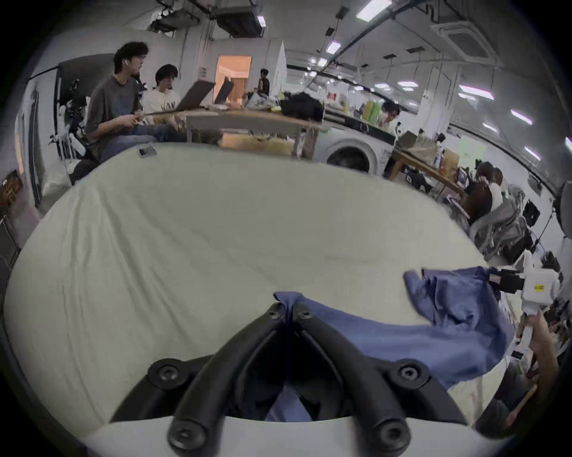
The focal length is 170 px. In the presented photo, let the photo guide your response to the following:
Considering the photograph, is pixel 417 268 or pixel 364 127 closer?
pixel 417 268

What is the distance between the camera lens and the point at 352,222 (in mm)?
428

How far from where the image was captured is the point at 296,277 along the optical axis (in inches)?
10.56

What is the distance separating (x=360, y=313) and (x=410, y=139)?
1.690 meters

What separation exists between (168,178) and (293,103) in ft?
2.770

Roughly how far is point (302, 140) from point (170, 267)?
1.116 meters

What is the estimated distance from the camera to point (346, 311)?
23.6 centimetres

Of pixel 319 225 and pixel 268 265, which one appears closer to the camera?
pixel 268 265

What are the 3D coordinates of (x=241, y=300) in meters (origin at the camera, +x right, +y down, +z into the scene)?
(-0.062, 0.101, 0.219)

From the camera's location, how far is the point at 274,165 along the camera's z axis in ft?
2.103

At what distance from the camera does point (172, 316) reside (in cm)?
17.3

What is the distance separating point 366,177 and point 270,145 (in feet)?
2.781

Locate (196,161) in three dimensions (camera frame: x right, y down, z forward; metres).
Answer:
(-0.337, -0.256, 0.550)

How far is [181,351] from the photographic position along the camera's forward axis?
14.5 centimetres

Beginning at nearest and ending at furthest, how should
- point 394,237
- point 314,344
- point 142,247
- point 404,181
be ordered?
point 314,344, point 142,247, point 394,237, point 404,181

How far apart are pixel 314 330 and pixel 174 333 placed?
0.194m

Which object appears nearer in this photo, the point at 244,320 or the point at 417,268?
the point at 244,320

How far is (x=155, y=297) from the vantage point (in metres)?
0.182

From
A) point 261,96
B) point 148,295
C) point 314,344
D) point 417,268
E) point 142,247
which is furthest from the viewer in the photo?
point 261,96

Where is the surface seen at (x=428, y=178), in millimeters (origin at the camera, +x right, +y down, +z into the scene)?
(3532, -1249, 3133)

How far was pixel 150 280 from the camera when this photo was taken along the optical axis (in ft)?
0.648

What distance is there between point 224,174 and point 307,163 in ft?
1.372

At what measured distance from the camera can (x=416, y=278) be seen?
0.301 meters
